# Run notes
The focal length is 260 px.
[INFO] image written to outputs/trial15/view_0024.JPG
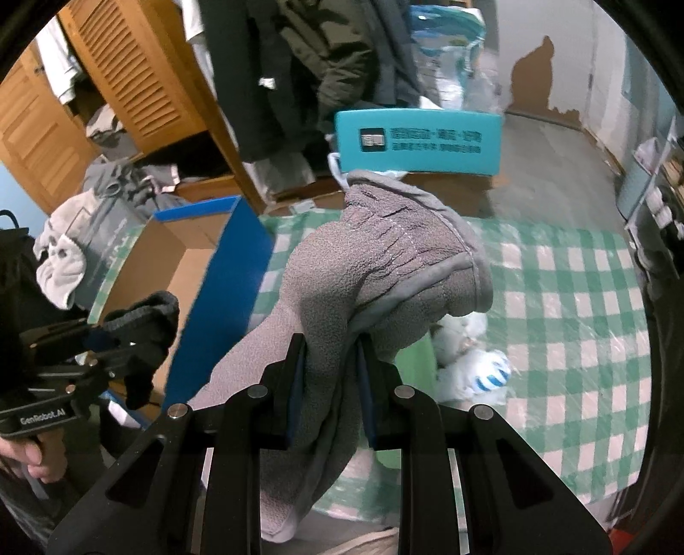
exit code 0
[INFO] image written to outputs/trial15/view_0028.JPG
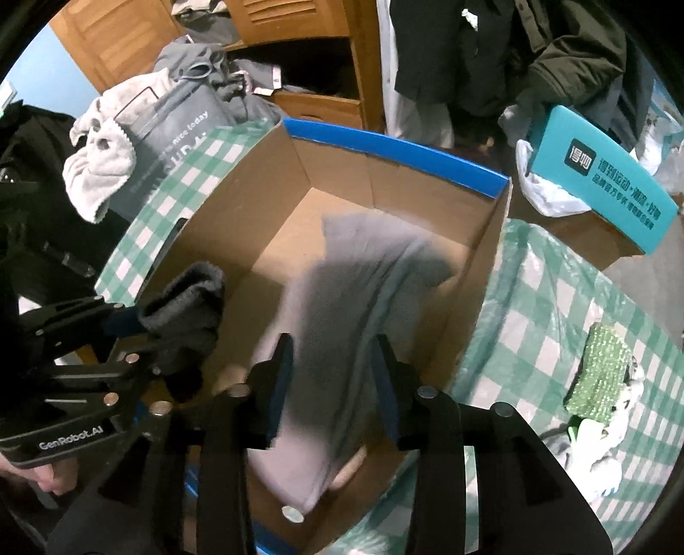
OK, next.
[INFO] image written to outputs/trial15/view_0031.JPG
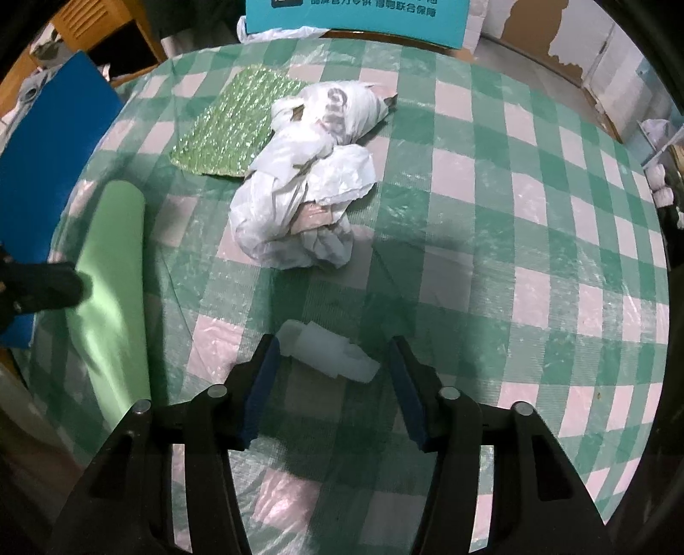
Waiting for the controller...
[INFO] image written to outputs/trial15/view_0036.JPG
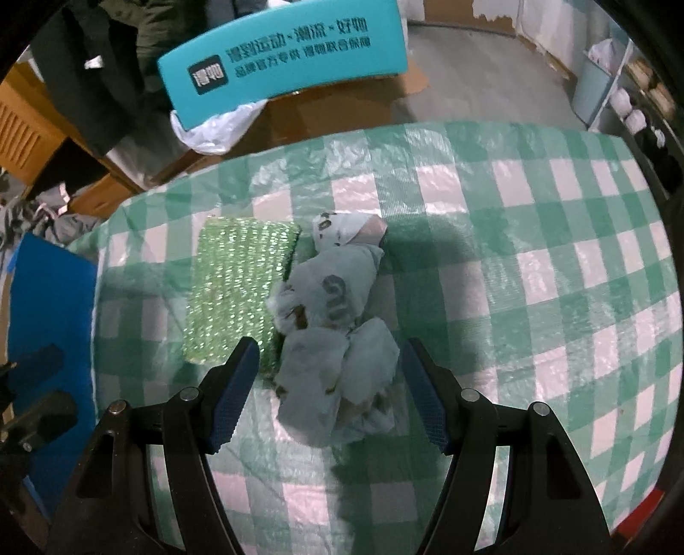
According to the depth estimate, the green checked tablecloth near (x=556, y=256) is 0.138 m from the camera.
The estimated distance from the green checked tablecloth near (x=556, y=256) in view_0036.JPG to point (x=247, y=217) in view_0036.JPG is 0.227 m.
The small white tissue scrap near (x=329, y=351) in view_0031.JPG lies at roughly 0.126 m from the camera.
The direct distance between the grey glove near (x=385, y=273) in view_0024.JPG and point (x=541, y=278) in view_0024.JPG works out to 0.321 m.
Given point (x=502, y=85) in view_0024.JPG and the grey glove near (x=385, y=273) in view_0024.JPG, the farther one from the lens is point (x=502, y=85) in view_0024.JPG.
